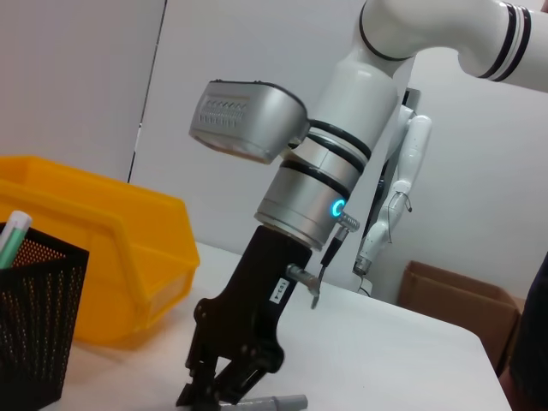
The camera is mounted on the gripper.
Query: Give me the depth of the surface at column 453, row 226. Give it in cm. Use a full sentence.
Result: The surface at column 453, row 226 has a depth from the camera of 275.3 cm.
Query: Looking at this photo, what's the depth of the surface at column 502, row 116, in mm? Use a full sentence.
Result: The camera sees the surface at column 502, row 116 at a depth of 2615 mm.
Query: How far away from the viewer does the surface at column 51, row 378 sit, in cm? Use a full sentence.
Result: Relative to the camera, the surface at column 51, row 378 sits at a depth of 35.2 cm.
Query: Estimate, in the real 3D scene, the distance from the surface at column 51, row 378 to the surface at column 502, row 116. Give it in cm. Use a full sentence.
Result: From the surface at column 51, row 378 to the surface at column 502, row 116 it is 267.3 cm.
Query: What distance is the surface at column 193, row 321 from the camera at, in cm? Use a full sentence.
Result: The depth of the surface at column 193, row 321 is 55.9 cm.
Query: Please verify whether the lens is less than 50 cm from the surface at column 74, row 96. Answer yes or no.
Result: No.
